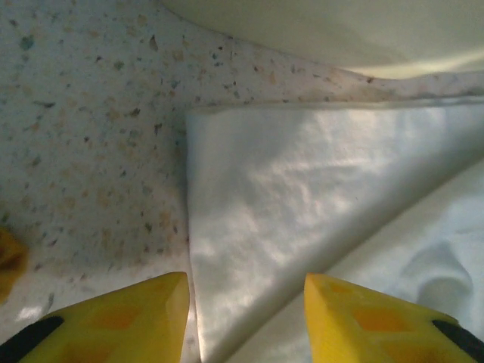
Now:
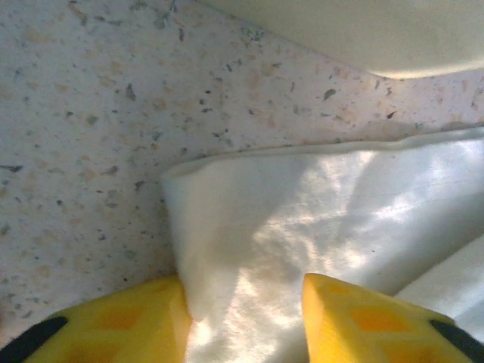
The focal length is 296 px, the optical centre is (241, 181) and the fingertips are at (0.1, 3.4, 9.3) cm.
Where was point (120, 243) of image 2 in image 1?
[139, 180]
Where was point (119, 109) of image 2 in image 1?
[142, 57]
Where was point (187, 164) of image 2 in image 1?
[204, 108]
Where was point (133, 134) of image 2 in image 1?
[154, 81]
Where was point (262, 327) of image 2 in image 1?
[261, 260]
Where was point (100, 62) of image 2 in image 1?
[129, 14]
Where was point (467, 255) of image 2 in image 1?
[427, 205]
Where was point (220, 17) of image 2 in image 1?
out of view
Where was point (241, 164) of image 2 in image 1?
[251, 112]
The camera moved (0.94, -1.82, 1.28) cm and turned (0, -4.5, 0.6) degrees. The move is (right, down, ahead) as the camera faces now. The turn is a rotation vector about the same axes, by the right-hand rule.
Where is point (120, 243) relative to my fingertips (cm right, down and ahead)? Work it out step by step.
Same point in image 1: (139, 180)
Lens distortion: small
Corrected for the turn = (139, 180) rotated by (0, 4.5, -0.6) degrees = (164, 181)
Disparity in y = 181 - 243 = -62 px
Pixels from centre = 181 - 181 = 0 px
Depth = (focal length · move down - pixels from centre · move ahead) / disparity = (296 · (-1.82) - 0 · 1.28) / (-62) = (-538.72 - 0) / (-62) = -538.72 / (-62) = 8.7 cm
Right of the camera = (x - centre x) · depth / focal length = (120 - 241) · 8.7 / 296 = -3.6 cm
Down from the camera = (y - centre y) · depth / focal length = (243 - 181) · 8.7 / 296 = 1.8 cm
From the fingertips = (right, down, depth) - fingertips = (-3.6, 1.8, 8.7) - (0.1, 3.4, 9.3) = (-3.7, -1.6, -0.6) cm
Would the fingertips close on that exact spot? maybe
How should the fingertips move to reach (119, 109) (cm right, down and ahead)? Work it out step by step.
Same point in image 1: (142, 57)
Lens distortion: small
Corrected for the turn = (142, 57) rotated by (0, 4.5, -0.6) degrees = (166, 61)
Disparity in y = 61 - 109 = -48 px
Pixels from centre = 61 - 181 = -120 px
Depth = (focal length · move down - pixels from centre · move ahead) / disparity = (296 · (-1.82) - (-120) · 1.28) / (-48) = (-538.72 - (-153.6)) / (-48) = -385.12 / (-48) = 8.0 cm
Right of the camera = (x - centre x) · depth / focal length = (119 - 241) · 8.0 / 296 = -3.3 cm
Down from the camera = (y - centre y) · depth / focal length = (109 - 181) · 8.0 / 296 = -1.9 cm
From the fingertips = (right, down, depth) - fingertips = (-3.3, -1.9, 8.0) - (0.1, 3.4, 9.3) = (-3.4, -5.3, -1.3) cm
Would the fingertips close on that exact spot? no
